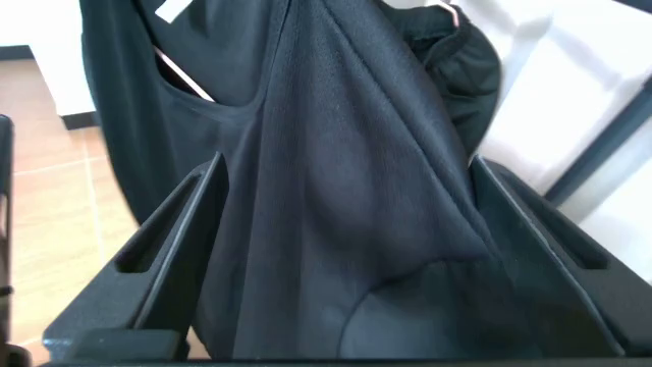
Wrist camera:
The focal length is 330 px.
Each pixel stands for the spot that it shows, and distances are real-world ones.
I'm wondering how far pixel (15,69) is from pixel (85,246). 47.5 in
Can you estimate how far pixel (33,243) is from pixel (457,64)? 56.3 in
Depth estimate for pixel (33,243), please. 44.7 in
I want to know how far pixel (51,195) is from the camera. 49.7 in
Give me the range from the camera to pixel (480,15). 20.4 in
